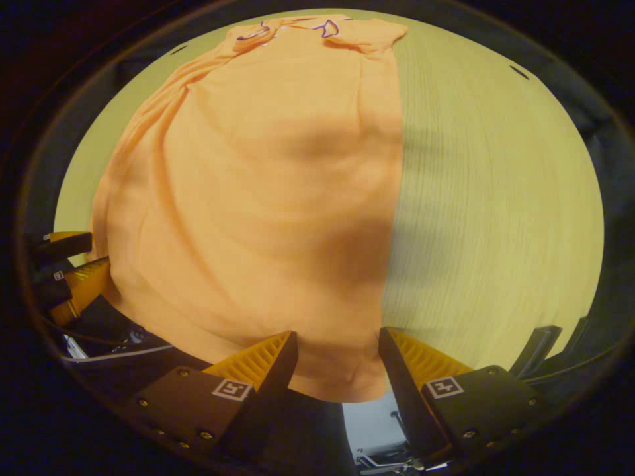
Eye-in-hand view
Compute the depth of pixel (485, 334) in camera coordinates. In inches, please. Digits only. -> 4.2
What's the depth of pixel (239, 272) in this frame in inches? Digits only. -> 5.0
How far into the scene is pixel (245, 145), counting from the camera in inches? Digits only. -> 5.1
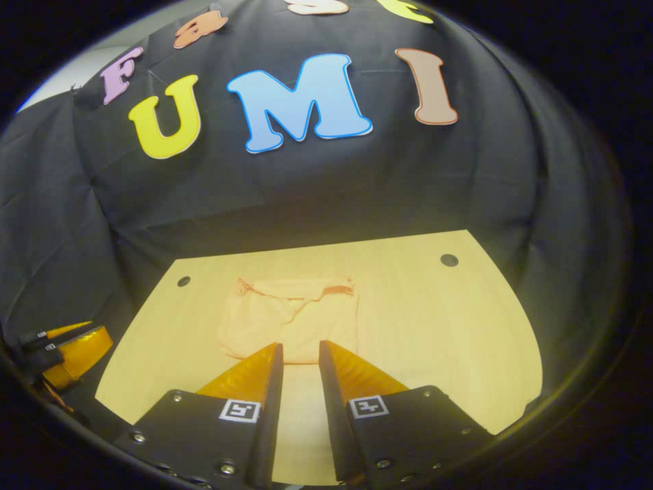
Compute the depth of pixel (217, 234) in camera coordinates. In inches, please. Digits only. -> 28.2
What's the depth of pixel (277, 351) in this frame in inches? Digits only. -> 5.3
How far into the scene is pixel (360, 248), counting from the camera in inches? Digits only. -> 27.0
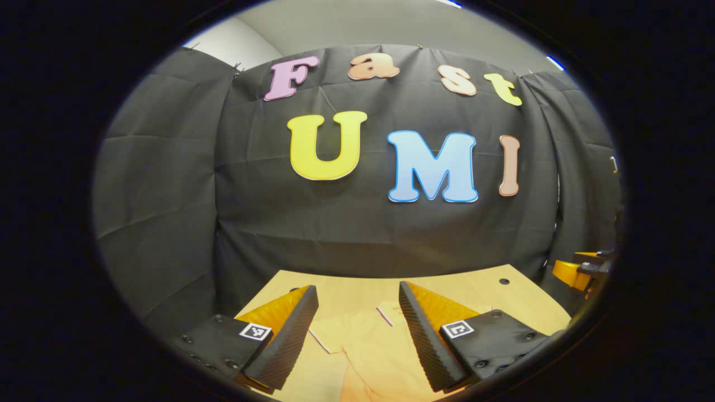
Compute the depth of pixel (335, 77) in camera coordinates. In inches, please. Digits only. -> 27.5
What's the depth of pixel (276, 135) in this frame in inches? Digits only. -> 29.2
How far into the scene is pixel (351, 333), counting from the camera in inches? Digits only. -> 15.7
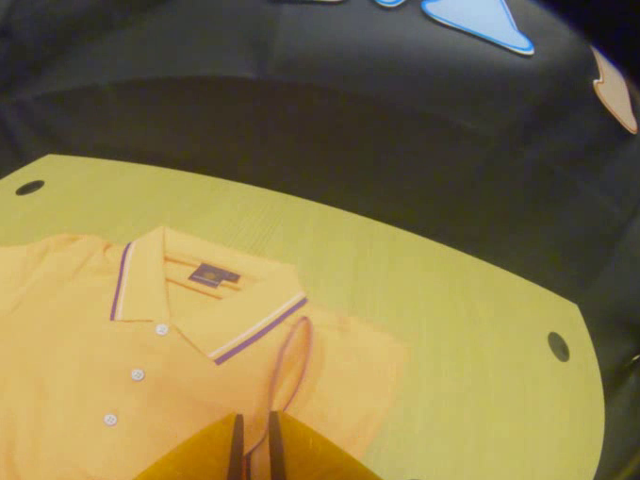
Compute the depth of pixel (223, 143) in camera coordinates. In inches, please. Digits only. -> 16.9
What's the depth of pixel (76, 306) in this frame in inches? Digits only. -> 7.0
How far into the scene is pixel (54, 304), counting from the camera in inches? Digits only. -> 6.7
